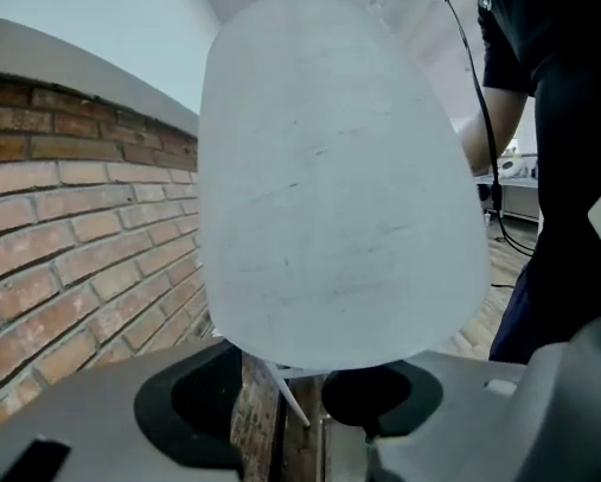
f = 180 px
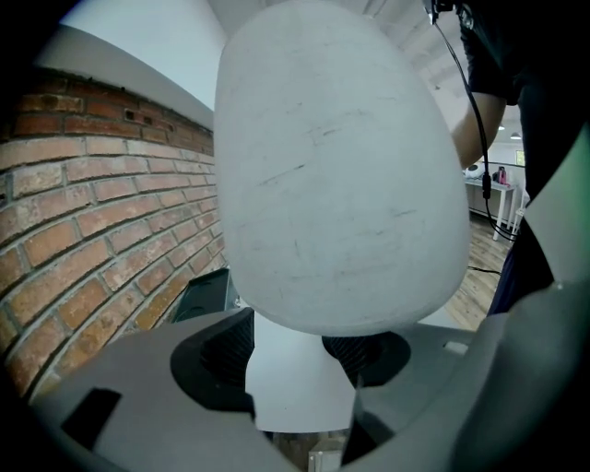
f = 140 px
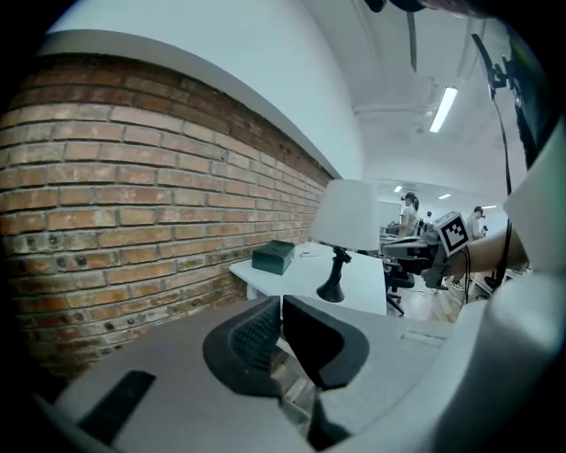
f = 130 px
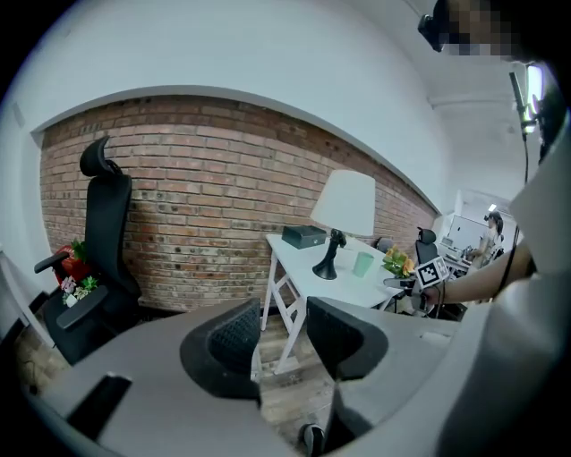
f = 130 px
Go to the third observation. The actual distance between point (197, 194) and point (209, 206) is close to 2.5 in.
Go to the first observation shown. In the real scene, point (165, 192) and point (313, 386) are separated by 49.3 in, point to point.
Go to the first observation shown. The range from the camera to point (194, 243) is 22.4 in.
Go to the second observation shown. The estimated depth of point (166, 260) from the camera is 12.2 in.
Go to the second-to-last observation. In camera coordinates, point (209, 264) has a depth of 19.5 in.
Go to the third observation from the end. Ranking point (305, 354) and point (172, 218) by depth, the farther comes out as point (172, 218).
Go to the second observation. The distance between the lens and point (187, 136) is 17.7 in.
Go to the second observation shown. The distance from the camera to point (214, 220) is 23.3 in.
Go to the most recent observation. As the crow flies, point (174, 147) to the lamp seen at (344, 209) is 32.1 in.
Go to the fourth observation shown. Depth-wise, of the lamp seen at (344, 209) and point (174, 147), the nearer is the lamp seen at (344, 209).
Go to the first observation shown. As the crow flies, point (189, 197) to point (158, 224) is 8.1 in.
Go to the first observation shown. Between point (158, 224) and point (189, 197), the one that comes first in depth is point (158, 224).
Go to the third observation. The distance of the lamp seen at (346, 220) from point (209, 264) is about 20.4 in.
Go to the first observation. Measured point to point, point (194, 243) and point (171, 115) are 17.0 in apart.
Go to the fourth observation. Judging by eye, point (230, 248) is 30.6 in from the camera.
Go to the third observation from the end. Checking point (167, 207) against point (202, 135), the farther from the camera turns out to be point (202, 135).
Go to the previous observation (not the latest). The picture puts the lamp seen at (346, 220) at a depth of 12.4 in.
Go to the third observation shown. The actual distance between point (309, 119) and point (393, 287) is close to 69.5 in.
